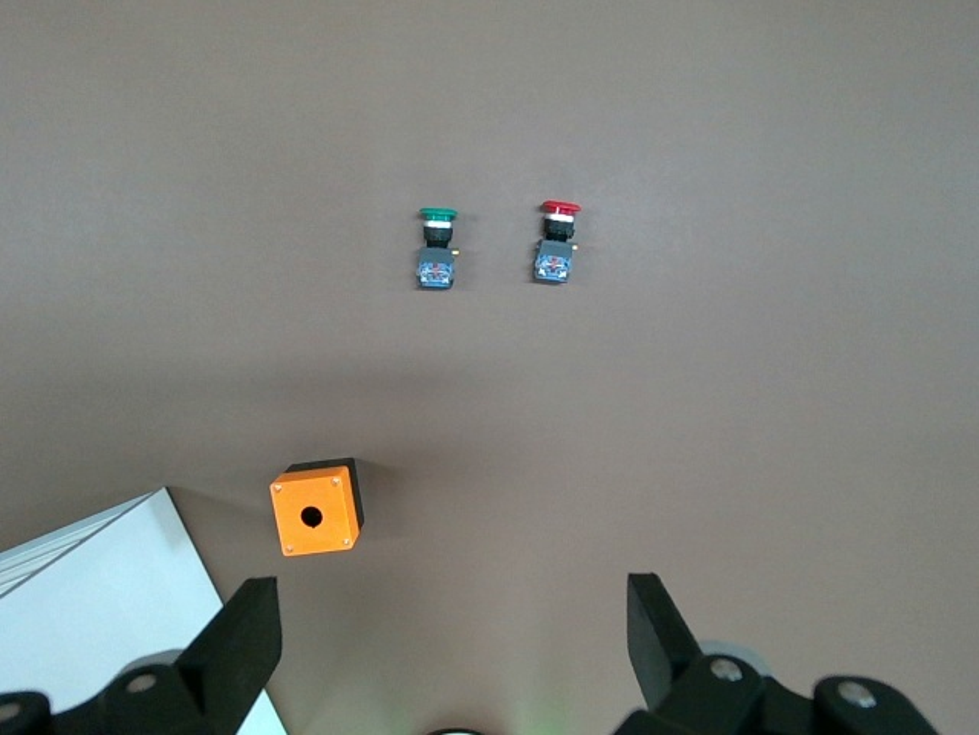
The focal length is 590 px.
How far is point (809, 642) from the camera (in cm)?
69.1
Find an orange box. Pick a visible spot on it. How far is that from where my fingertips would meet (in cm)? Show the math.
Where the fingertips would meet: at (454, 585), depth ≈ 16.4 cm
Orange box: at (317, 509), depth ≈ 60.4 cm
Ahead = object depth − fingertip depth = 60.4 − 16.4 = 44.0 cm
Right of the fingertips ≈ -16.9 cm
Down from the fingertips ≈ 8.3 cm
Straight-line distance = √(ahead² + right² + down²) = √(44.0² + (-16.9)² + 8.3²) = 47.9 cm
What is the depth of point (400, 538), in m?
0.664
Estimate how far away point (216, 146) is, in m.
0.594
